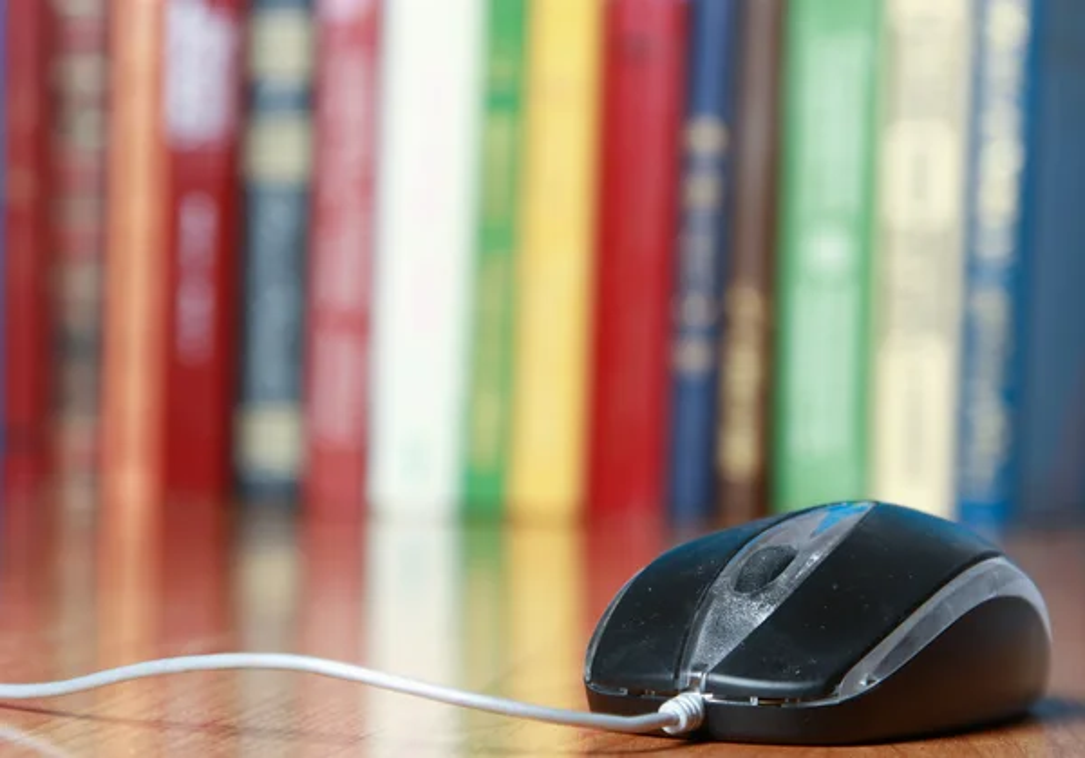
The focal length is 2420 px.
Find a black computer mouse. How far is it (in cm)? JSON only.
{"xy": [827, 628], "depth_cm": 46.6}
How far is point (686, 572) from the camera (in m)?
0.490
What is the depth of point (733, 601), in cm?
47.5
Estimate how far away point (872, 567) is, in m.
0.482
